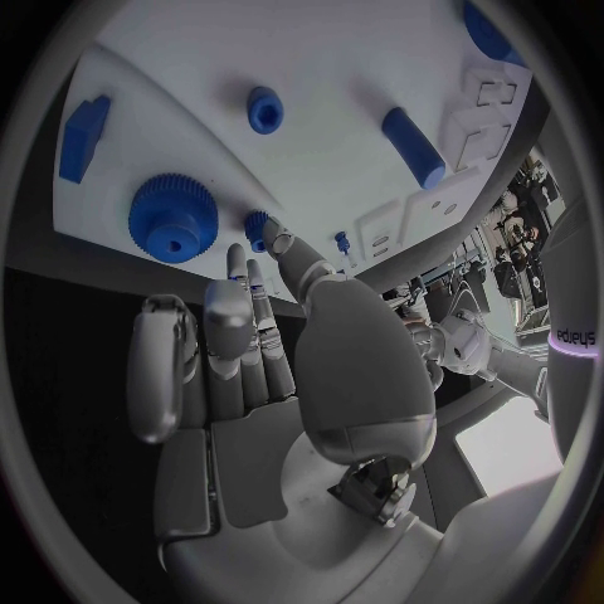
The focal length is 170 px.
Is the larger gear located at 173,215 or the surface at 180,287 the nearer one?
larger gear located at 173,215
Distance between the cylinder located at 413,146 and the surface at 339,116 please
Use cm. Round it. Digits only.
4
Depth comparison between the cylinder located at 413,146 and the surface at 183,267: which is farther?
surface at 183,267
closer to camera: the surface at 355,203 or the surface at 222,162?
surface at 222,162
